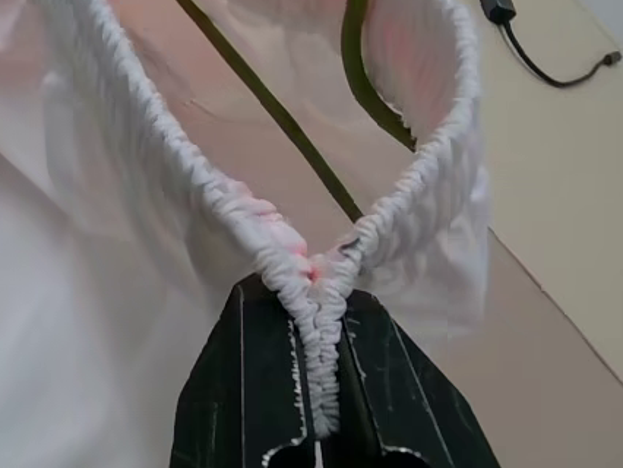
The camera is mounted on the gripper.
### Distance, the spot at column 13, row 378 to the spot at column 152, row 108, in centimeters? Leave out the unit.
14

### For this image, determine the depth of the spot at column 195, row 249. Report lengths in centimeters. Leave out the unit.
10

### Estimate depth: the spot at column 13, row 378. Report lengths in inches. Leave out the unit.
7

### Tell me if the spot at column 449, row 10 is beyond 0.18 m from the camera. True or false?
false

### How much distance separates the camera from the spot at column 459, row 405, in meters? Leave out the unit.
0.07

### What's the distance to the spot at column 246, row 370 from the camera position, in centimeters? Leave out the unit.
6

